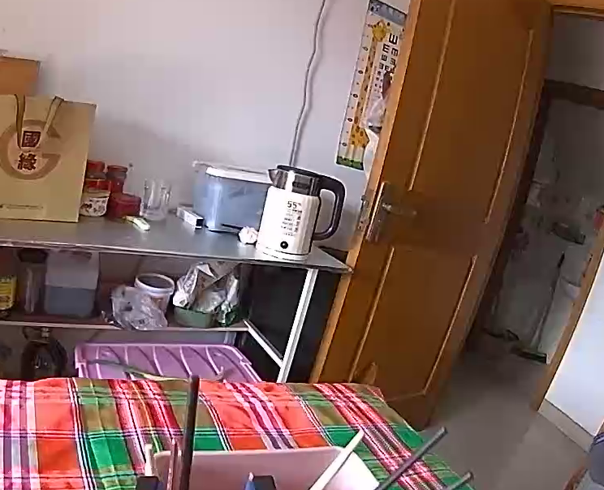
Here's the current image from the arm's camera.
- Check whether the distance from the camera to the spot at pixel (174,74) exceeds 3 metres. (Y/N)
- N
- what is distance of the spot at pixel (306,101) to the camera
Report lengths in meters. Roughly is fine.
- 1.7 metres
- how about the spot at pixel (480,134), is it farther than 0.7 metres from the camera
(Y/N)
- Y
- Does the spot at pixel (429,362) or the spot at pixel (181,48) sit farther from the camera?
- the spot at pixel (429,362)
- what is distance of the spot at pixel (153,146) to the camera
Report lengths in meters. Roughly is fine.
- 1.5 metres
